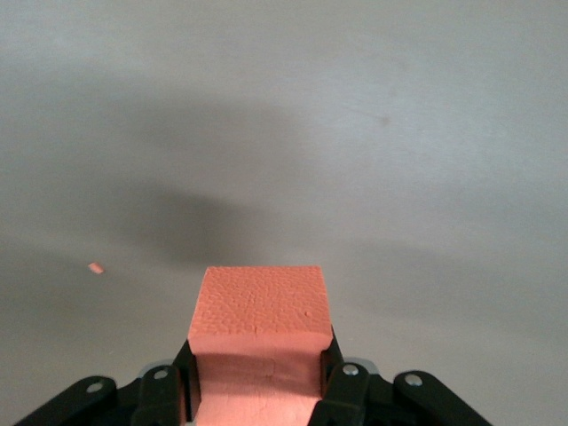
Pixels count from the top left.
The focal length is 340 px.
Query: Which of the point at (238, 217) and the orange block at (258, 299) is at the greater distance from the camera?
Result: point at (238, 217)
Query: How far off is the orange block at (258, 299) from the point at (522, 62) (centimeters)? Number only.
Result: 29.0
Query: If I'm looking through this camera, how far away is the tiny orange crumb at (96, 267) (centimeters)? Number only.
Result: 33.2
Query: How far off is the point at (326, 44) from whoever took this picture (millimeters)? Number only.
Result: 276
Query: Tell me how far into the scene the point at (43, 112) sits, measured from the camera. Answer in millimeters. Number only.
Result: 292
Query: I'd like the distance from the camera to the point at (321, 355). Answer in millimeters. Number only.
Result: 130
